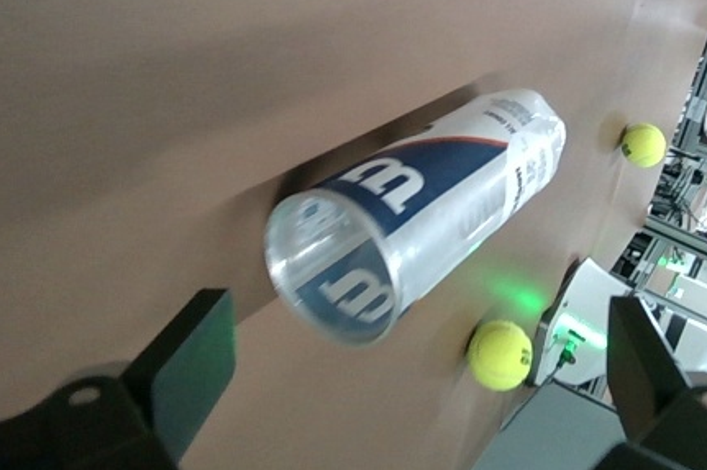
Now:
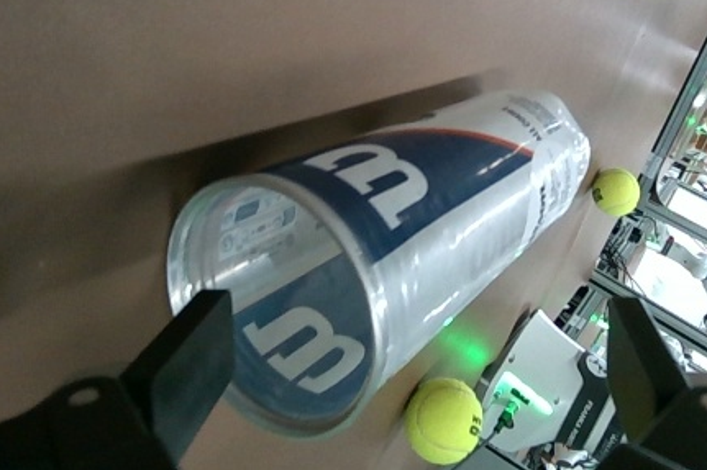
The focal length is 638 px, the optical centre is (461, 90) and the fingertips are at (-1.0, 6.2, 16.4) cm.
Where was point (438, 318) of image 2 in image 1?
[440, 267]
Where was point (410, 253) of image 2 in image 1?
[412, 227]
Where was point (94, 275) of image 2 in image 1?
[223, 264]
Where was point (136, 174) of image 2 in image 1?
[238, 201]
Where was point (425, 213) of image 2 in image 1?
[421, 200]
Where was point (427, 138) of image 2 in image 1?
[423, 147]
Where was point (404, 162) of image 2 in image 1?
[407, 168]
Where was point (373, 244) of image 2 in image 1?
[387, 225]
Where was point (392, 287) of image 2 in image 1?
[403, 250]
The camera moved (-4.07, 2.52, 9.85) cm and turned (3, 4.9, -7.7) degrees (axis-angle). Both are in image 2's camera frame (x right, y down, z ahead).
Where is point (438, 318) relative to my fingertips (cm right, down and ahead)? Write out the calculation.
Match in image 1: (440, 267)
Lens distortion: small
With the camera's turn undone = (440, 267) rotated by (-3, -4.9, 7.7) degrees = (358, 297)
Shift in x = 358 - 438 = -80 px
Pixels from centre = 358 - 461 = -103 px
Depth = (focal length * move right - pixels from centre * move ahead) / shift = (638 * (-4.07) - (-103) * 9.85) / (-80) = (-2596.66 - (-1014.55)) / (-80) = -1582.11 / (-80) = 19.8 cm
Right of the camera = (x - centre x) * depth / focal length = (438 - 461) * 19.8 / 638 = -0.7 cm
Down from the camera = (y - centre y) * depth / focal length = (318 - 90) * 19.8 / 638 = 7.1 cm
From the fingertips = (right, down, depth) - fingertips = (-0.7, 7.1, 19.8) - (-1.0, 6.2, 16.4) = (0.3, 0.9, 3.4) cm
Between the fingers? no
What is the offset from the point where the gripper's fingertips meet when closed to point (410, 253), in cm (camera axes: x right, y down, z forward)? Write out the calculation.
Match in image 1: (412, 227)
Lens distortion: small
With the camera's turn undone = (412, 227) rotated by (-3, -4.9, 7.7) degrees = (335, 252)
Shift in x = 335 - 410 = -75 px
Pixels from centre = 335 - 461 = -126 px
Depth = (focal length * move right - pixels from centre * move ahead) / shift = (638 * (-4.07) - (-126) * 9.85) / (-75) = (-2596.66 - (-1241.1)) / (-75) = -1355.56 / (-75) = 18.1 cm
Right of the camera = (x - centre x) * depth / focal length = (410 - 461) * 18.1 / 638 = -1.4 cm
Down from the camera = (y - centre y) * depth / focal length = (253 - 90) * 18.1 / 638 = 4.6 cm
From the fingertips = (right, down, depth) - fingertips = (-1.4, 4.6, 18.1) - (-1.0, 6.2, 16.4) = (-0.4, -1.6, 1.7) cm
Between the fingers? no
